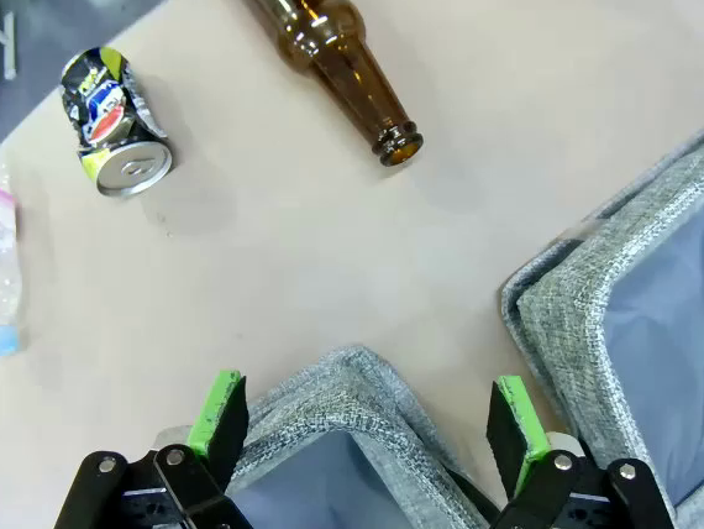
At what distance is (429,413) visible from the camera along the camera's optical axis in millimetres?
237

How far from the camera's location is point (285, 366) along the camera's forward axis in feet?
0.82

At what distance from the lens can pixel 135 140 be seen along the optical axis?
0.778 ft

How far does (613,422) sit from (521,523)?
0.268 ft

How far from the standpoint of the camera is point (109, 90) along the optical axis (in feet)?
0.80

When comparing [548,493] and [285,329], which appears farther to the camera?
[285,329]

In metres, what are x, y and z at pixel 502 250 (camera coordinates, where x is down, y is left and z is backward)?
(-0.008, -0.084, -0.242)

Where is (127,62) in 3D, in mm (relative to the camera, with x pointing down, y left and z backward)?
(-142, 155, -264)

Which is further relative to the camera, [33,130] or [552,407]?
[33,130]

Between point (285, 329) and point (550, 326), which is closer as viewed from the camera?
point (550, 326)

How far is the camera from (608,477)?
87mm

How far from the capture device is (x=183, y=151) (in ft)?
0.90

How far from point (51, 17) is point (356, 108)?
6.566 feet

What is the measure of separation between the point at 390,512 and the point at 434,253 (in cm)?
14.9

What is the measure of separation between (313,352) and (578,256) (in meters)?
0.15

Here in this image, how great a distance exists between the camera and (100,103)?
0.795 feet

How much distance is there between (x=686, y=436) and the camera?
207mm
